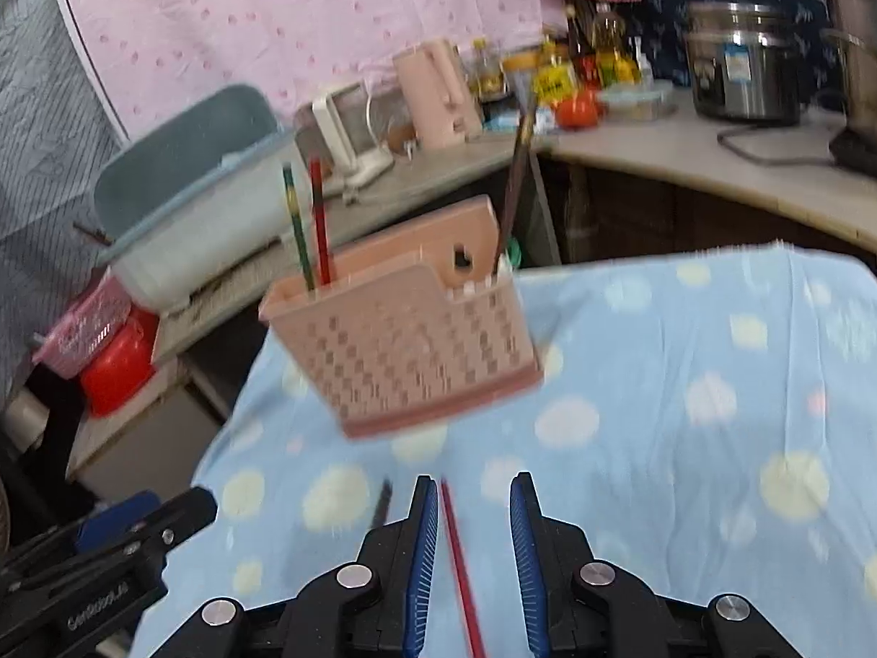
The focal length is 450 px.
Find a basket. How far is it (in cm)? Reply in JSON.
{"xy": [415, 336], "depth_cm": 32.1}
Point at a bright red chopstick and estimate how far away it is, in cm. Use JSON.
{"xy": [315, 164], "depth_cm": 29.9}
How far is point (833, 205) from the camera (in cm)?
39.4
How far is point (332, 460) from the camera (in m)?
0.38
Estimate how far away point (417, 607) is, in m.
0.08
